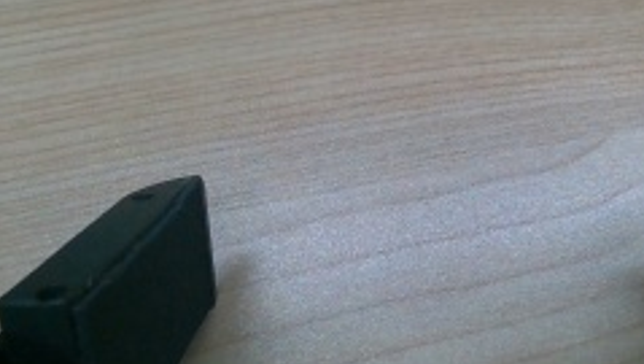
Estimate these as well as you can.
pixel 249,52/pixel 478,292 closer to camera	pixel 478,292
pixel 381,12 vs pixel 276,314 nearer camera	pixel 276,314
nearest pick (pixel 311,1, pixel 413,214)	pixel 413,214
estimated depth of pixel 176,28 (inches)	5.3
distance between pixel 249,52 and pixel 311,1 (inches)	0.8
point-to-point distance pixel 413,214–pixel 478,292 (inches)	0.7
